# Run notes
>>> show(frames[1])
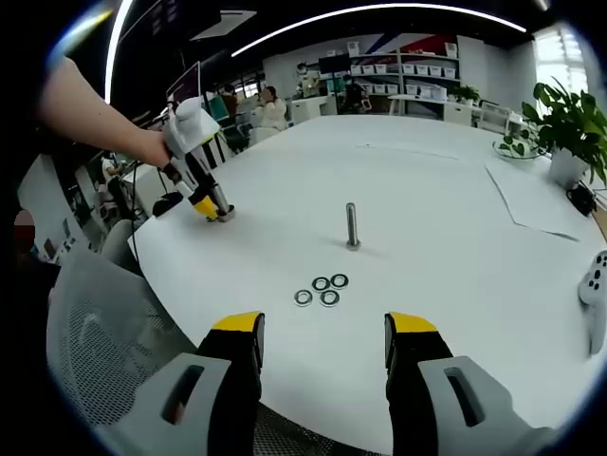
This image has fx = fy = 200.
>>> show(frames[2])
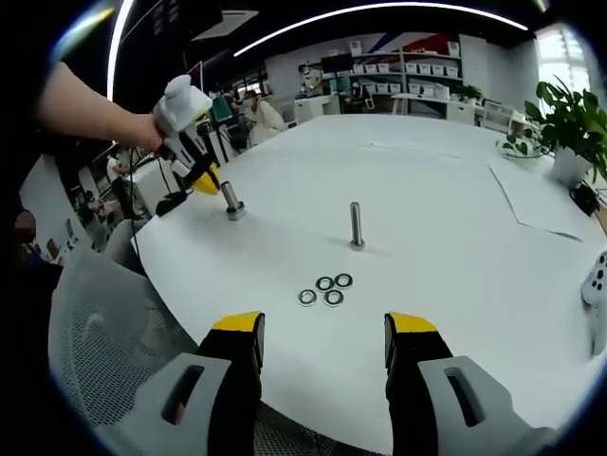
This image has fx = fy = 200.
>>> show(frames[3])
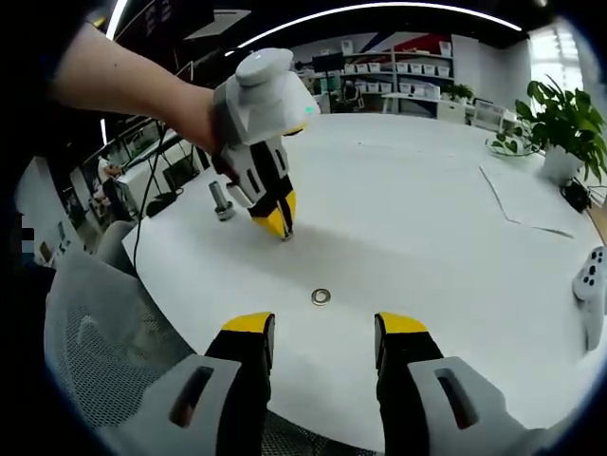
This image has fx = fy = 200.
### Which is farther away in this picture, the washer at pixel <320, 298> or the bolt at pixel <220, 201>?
The bolt

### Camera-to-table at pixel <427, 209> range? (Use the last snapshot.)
26.9 centimeters

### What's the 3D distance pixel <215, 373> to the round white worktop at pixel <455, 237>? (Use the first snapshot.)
28.8 centimeters

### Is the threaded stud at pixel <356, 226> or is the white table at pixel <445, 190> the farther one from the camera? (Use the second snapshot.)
The white table

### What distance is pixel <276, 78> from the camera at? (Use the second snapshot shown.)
388.7 centimeters

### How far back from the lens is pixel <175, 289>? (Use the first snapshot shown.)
23.1 centimeters

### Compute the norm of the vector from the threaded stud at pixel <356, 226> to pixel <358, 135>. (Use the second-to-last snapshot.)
53.7 centimeters

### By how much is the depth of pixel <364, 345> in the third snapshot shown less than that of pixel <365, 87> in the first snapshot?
301.9 centimeters

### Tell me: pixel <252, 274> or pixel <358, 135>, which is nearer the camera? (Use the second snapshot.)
Pixel <252, 274>

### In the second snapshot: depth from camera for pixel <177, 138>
23.1 centimeters

